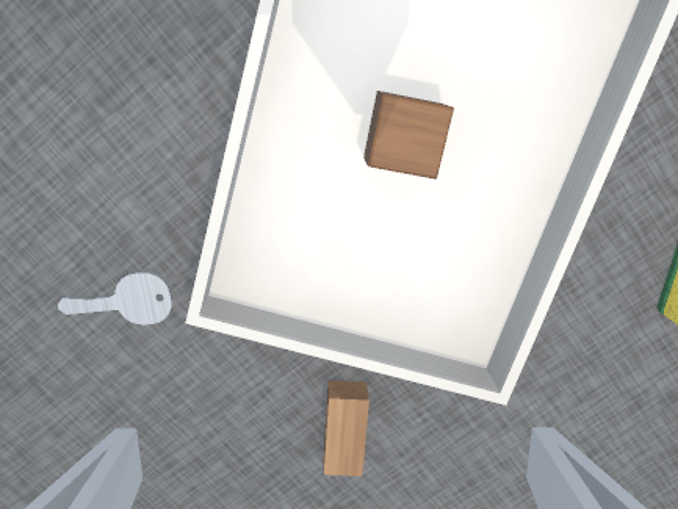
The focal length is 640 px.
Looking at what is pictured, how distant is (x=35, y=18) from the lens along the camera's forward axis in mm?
285

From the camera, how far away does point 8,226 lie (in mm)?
310

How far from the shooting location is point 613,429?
354mm

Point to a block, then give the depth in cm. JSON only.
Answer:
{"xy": [407, 135], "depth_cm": 27.1}

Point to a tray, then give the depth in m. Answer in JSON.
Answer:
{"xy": [514, 158], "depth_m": 0.306}

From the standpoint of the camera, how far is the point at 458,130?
30.2cm

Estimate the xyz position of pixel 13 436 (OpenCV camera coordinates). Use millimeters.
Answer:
(-179, 100, 343)

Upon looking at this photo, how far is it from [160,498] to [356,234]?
19.1 centimetres

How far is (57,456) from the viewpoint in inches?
13.68

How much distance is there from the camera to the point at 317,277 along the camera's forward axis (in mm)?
320

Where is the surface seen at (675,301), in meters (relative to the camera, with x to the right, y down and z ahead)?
(0.166, 0.023, 0.317)

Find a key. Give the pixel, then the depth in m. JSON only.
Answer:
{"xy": [129, 299], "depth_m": 0.319}

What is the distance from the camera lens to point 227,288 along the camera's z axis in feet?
1.049

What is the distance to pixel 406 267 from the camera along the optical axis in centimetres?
31.9
